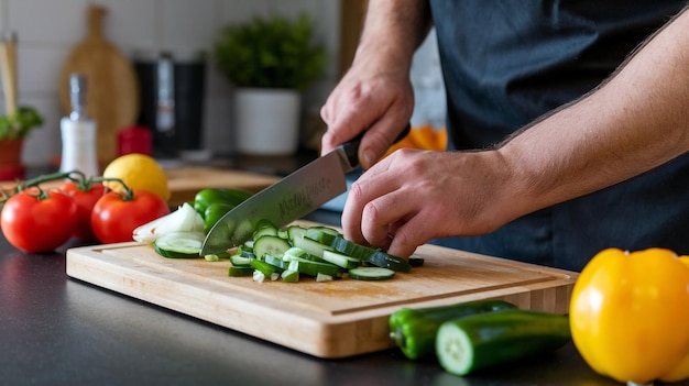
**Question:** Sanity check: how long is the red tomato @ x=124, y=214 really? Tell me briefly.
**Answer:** Roughly 0.3 feet.

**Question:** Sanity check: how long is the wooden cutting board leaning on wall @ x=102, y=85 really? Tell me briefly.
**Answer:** Roughly 1.0 feet.

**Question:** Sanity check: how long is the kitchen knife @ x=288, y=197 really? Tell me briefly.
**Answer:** Roughly 0.9 feet.

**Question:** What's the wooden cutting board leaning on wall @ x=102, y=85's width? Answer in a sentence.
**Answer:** It's about 0.5 feet across.

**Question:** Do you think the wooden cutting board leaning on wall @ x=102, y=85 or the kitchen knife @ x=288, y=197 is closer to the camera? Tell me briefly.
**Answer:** Looks like the kitchen knife.

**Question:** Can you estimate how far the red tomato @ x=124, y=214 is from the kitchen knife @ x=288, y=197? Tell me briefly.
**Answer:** Best guess: 0.7 feet.

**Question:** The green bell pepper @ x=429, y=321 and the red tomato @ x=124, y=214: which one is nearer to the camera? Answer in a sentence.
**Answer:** It's the green bell pepper.

